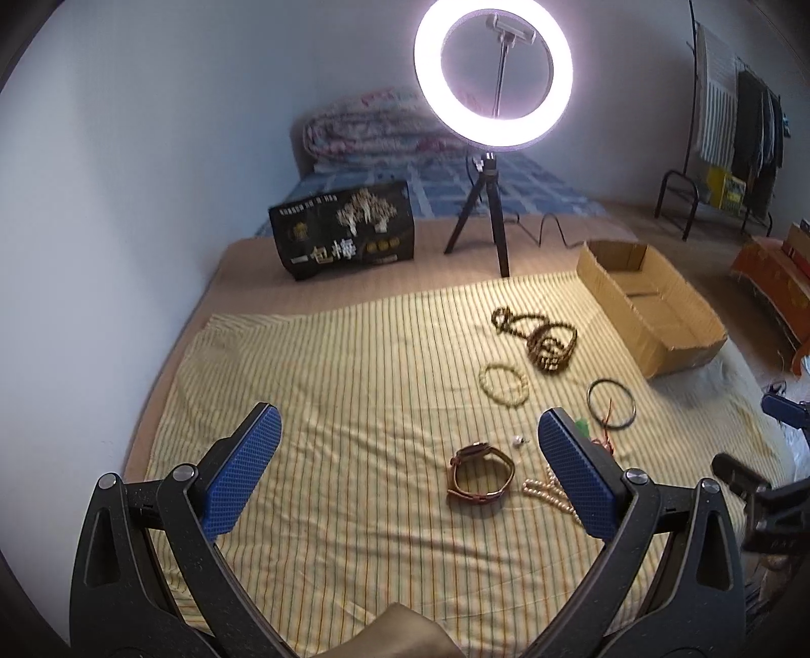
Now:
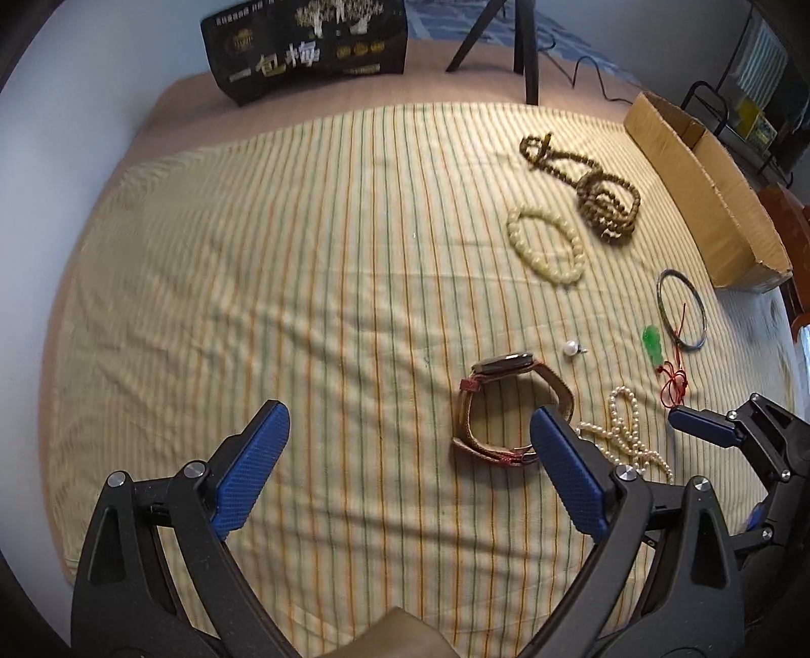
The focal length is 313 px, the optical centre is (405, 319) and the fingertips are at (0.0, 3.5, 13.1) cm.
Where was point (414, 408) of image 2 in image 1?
[426, 476]
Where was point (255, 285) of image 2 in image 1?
[332, 414]
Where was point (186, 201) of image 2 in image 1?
[273, 353]
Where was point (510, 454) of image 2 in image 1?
[484, 497]
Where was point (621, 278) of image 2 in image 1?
[557, 394]
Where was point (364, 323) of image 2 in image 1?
[398, 435]
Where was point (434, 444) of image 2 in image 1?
[438, 495]
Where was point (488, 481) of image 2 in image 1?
[470, 514]
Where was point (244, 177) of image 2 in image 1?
[315, 343]
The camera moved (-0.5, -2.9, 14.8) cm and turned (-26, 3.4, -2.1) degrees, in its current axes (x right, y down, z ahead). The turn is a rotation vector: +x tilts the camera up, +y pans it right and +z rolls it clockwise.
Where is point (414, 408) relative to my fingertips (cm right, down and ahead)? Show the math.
In image 1: (426, 476)
Lens distortion: too large to triangulate
Depth by eye ≈ 15.6 cm
Right of the camera ≈ 0.5 cm
Down from the camera ≈ 4.6 cm
Offset = (right, down, depth) - fingertips = (0.5, 4.6, 15.6) - (0.0, 3.5, 13.1) = (0.5, 1.1, 2.5) cm
Between the fingers? no
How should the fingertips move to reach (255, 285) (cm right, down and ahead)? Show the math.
In image 1: (332, 414)
Lens distortion: too large to triangulate
Depth by eye ≈ 18.1 cm
Right of the camera ≈ -9.5 cm
Down from the camera ≈ -2.1 cm
Offset = (right, down, depth) - fingertips = (-9.5, -2.1, 18.1) - (0.0, 3.5, 13.1) = (-9.5, -5.6, 5.0) cm
Between the fingers? no
